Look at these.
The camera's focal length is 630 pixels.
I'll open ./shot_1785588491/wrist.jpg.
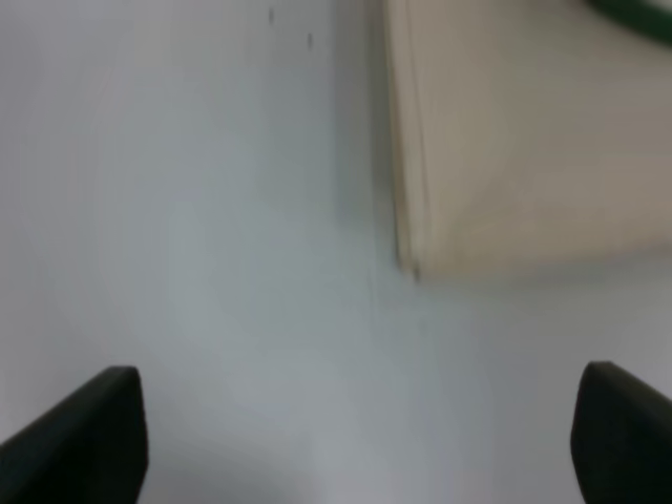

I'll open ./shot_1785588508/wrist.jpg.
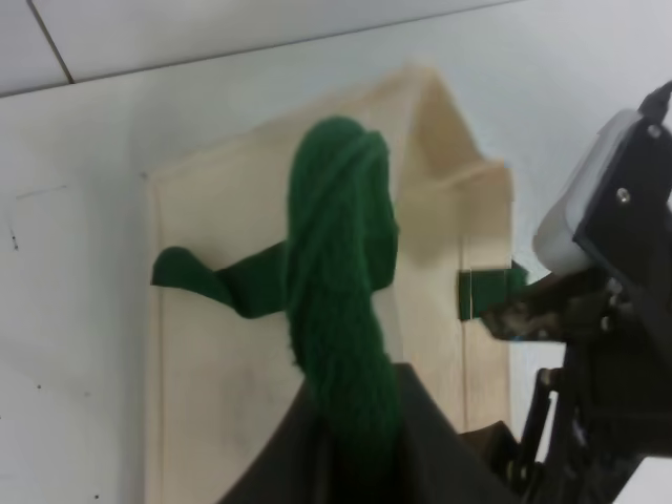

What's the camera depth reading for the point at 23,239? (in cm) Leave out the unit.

44.0

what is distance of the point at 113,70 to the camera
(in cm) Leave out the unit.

47.3

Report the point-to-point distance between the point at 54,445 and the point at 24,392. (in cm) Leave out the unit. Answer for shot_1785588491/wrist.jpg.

29.7

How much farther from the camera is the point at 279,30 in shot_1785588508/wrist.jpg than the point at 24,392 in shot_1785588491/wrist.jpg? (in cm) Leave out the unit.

13.5

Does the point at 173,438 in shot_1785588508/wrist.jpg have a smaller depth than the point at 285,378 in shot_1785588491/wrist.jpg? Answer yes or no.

No

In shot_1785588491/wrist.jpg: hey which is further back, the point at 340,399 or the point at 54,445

point at 340,399

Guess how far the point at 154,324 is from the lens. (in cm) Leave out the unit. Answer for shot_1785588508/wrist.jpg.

43.9

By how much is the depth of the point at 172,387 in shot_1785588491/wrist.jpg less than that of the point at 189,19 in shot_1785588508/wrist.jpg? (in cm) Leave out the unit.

9.7

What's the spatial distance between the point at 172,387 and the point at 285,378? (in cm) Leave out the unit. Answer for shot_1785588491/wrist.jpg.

6.1

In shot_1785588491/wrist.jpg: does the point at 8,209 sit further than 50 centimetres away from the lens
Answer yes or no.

No

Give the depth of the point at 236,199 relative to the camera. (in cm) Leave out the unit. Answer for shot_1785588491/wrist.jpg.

34.7

